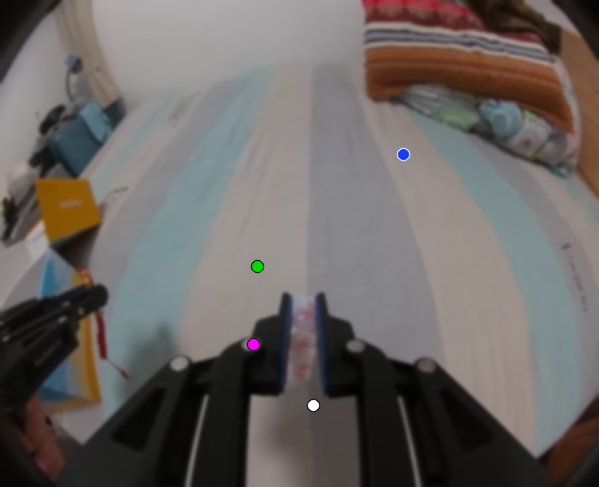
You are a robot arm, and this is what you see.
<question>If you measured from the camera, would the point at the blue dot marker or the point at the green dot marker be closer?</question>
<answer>That would be the point at the green dot marker.</answer>
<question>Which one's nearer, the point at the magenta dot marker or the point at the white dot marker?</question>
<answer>The point at the magenta dot marker, by the look of it.</answer>
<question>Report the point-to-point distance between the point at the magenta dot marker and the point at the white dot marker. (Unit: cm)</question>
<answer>About 17.0 centimeters.</answer>
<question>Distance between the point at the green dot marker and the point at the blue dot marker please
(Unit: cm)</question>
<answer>36.4 centimeters</answer>
